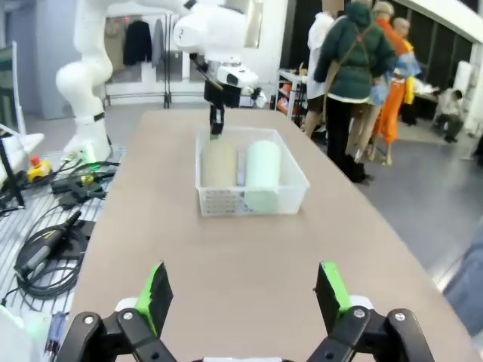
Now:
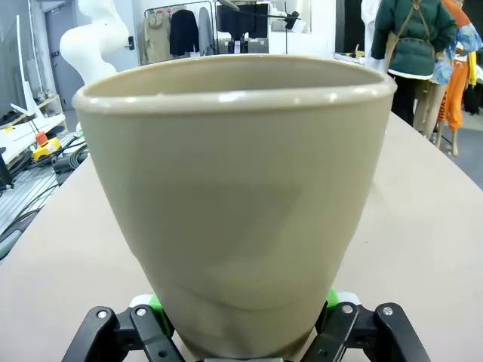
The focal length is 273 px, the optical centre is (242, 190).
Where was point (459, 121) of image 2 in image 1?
[393, 135]
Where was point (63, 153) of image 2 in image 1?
[59, 175]
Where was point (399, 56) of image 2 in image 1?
[339, 82]
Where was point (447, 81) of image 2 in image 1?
[383, 101]
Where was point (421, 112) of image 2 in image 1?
[356, 129]
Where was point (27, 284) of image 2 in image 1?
[112, 282]
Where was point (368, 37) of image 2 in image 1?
[312, 60]
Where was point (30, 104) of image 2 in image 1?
[21, 127]
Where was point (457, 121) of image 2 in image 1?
[391, 135]
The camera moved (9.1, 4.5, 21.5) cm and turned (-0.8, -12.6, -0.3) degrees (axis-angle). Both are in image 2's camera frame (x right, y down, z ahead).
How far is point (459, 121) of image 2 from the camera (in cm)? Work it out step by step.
In image 1: (393, 135)
Lens distortion: too large to triangulate
Depth ~ 204.2 cm
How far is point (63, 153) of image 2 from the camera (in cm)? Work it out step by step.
In image 1: (59, 175)
Lens distortion: too large to triangulate
Depth ~ 69.5 cm
